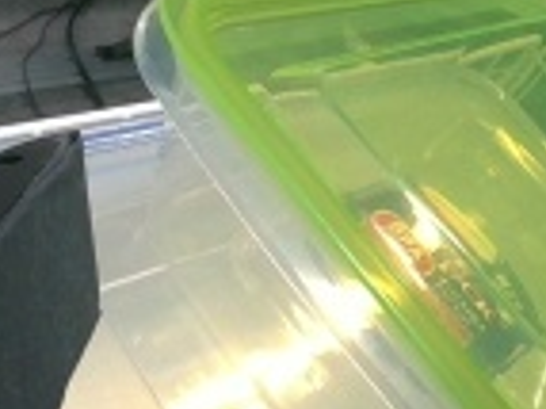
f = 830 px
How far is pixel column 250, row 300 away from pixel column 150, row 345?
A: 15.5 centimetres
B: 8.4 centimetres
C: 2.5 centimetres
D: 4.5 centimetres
C

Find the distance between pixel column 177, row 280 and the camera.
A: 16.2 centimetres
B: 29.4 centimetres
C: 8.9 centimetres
A

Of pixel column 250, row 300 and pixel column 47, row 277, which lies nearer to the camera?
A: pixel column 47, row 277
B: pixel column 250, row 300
A

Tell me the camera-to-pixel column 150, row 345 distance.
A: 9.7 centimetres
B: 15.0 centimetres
B

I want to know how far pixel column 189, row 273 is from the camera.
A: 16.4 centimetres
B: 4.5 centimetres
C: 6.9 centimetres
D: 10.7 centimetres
A

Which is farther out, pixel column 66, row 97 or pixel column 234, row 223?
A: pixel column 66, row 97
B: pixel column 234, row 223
A

